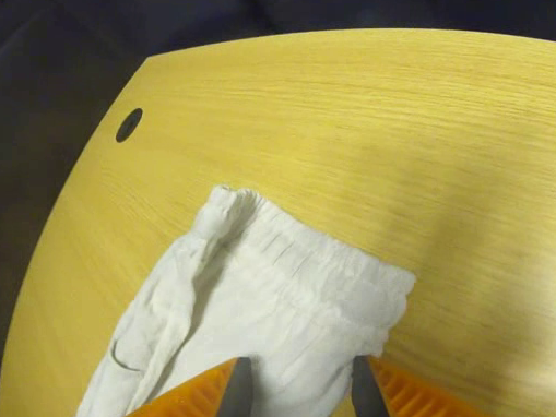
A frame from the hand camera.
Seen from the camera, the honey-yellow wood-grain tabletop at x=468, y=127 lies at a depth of 16.8 centimetres.
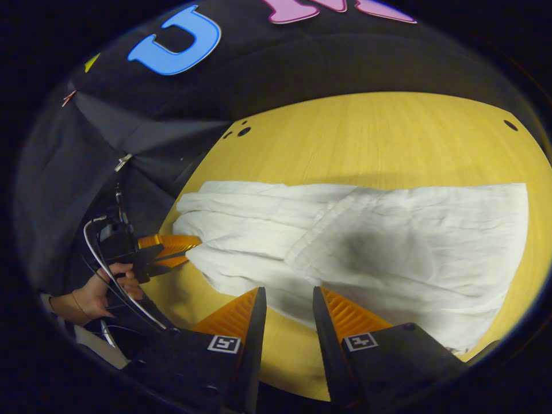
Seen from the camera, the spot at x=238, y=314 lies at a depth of 10.2 centimetres.
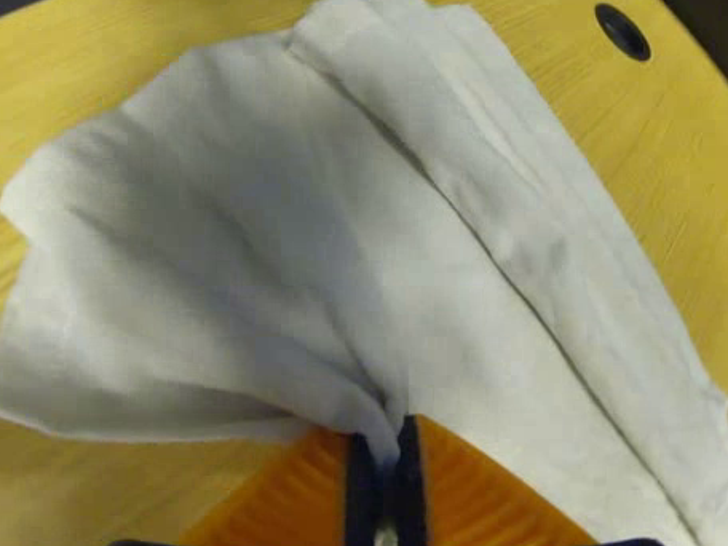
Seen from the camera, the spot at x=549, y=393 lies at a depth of 17.6 centimetres.
